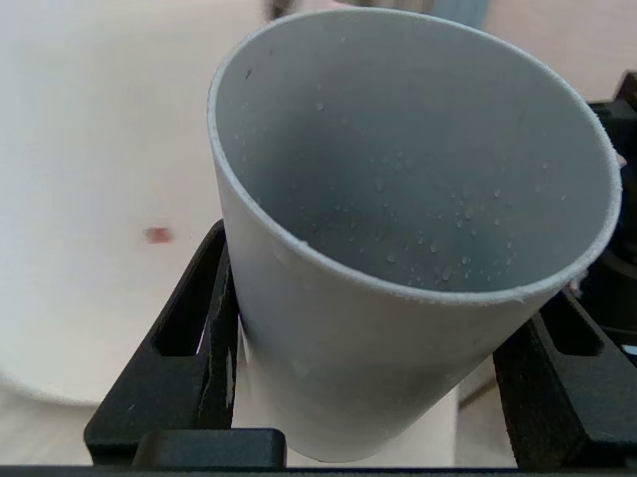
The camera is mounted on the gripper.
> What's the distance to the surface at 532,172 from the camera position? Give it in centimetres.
10.0cm
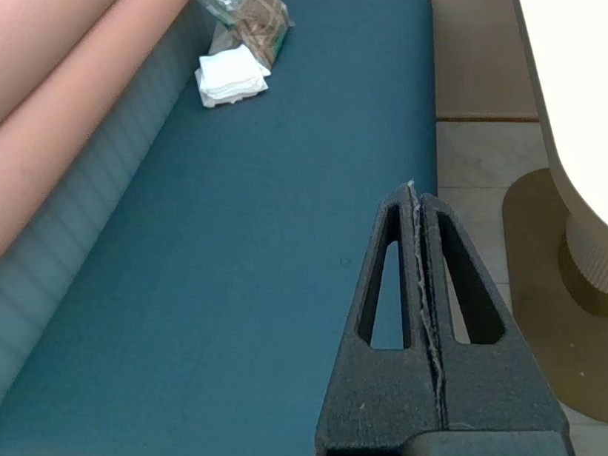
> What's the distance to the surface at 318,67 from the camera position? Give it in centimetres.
107.0cm
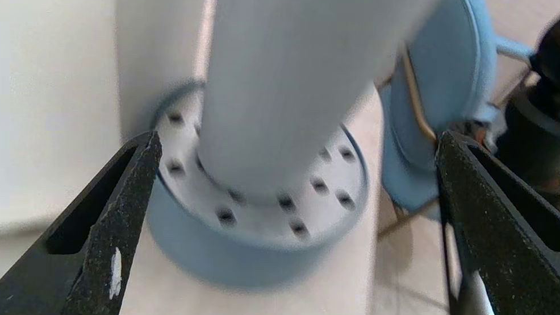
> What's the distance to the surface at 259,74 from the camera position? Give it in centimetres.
13.4cm
